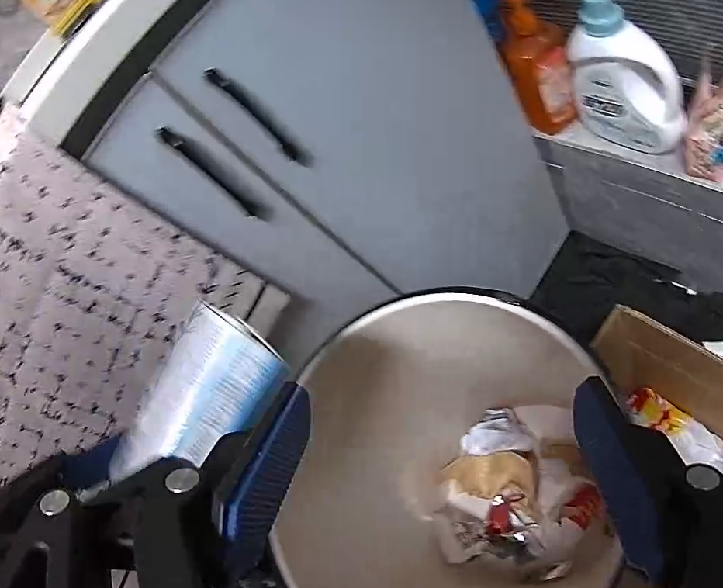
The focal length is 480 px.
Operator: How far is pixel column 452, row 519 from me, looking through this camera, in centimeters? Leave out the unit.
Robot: 42.3
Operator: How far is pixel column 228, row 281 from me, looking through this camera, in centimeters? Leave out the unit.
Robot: 42.6
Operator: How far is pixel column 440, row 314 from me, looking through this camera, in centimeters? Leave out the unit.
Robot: 30.0
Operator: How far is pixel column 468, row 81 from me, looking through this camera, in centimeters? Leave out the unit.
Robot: 54.1
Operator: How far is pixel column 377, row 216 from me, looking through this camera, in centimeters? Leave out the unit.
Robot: 54.4
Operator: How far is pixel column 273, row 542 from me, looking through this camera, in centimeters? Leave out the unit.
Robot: 28.7
